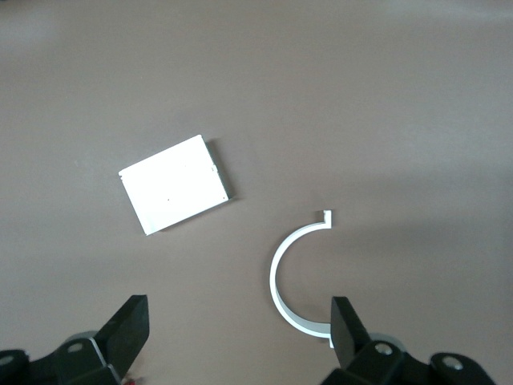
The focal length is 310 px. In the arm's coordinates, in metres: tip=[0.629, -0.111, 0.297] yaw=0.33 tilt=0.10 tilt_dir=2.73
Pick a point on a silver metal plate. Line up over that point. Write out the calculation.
Silver metal plate: pixel (175, 184)
Spot straight below the gripper: (267, 232)
Gap right in the picture: about -0.125 m
Gap up in the picture: about 0.073 m
Picture right, in the arm's axes = (cos(yaw), sin(yaw)) = (cos(0.33), sin(0.33)) = (0.946, 0.324)
Picture up, in the arm's axes = (-sin(yaw), cos(yaw)) = (-0.324, 0.946)
Move = gap right * picture right + gap up * picture up = -0.125 * (0.946, 0.324) + 0.073 * (-0.324, 0.946) = (-0.142, 0.029) m
New position = tip + move = (0.629, -0.111) + (-0.142, 0.029) = (0.487, -0.082) m
Distance to move = sqrt((-0.142)^2 + 0.029^2) = 0.145 m
Lined up before moving (within 0.02 m)? 0.145 >= 0.02, so no
